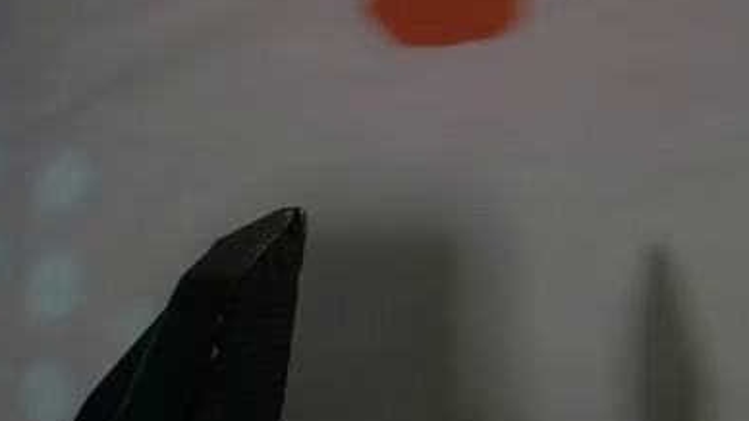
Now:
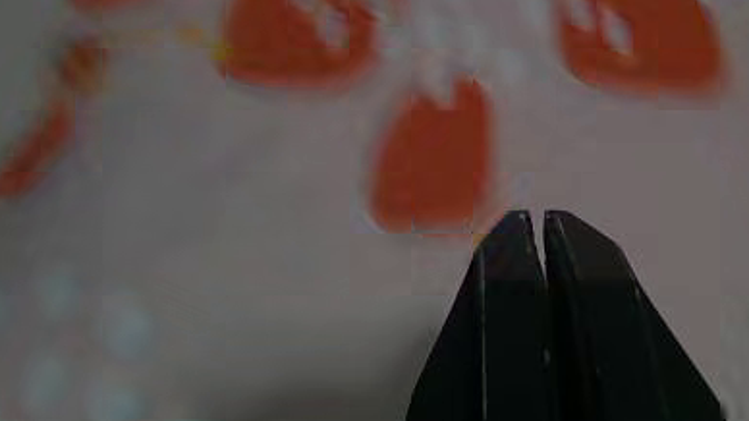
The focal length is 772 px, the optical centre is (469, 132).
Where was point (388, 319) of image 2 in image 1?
[406, 155]
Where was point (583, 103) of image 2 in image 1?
out of view
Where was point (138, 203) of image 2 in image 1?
[69, 38]
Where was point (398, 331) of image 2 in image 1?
[420, 169]
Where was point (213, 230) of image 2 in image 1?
[167, 62]
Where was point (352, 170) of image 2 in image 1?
out of view
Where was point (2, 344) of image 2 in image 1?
out of view
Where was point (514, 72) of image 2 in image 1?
out of view
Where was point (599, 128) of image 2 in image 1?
out of view
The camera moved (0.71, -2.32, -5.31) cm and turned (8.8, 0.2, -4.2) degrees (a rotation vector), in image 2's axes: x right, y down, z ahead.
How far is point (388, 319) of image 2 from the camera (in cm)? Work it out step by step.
Same point in image 1: (406, 155)
Lens distortion: small
Without the rotation = (406, 155) rotated by (-8.8, -0.2, 4.2) degrees = (396, 270)
Parallax in y = 270 - 319 = -49 px
Pixels from centre = 270 - 132 = 138 px
Depth = (focal length * move down - pixels from centre * move ahead) / parallax = (772 * (-2.32) - 138 * (-5.31)) / (-49) = (-1791.04 - (-732.78)) / (-49) = -1058.26 / (-49) = 21.6 cm
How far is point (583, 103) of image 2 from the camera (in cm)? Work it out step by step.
Same point in image 1: out of view, so can't triangulate
Depth by eye: about 25.7 cm
